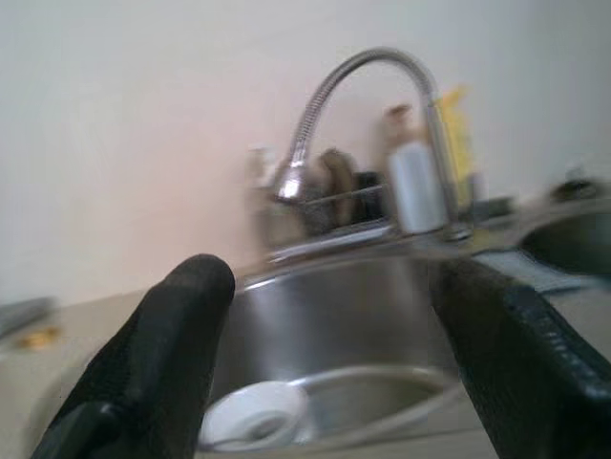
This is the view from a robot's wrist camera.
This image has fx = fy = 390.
Prompt: Compute the norm of the vector from point (x=589, y=173) to the bowl at pixel (x=253, y=423).
Response: 61.1 cm.

Prompt: How far is point (x=347, y=205) from me, looking through this camera?
Response: 57.4 cm.

Prompt: Could you work out the distance between point (x=347, y=205) and point (x=585, y=310)?
Response: 35.4 cm.

Prompt: distance camera the bowl at pixel (x=253, y=423)
Response: 46.4 cm.

Prompt: So how far away from us is point (x=211, y=273) in this picture?
Response: 9.2 cm.

Prompt: closest to cam between point (x=487, y=215) and point (x=585, y=310)?
Response: Point (x=585, y=310).

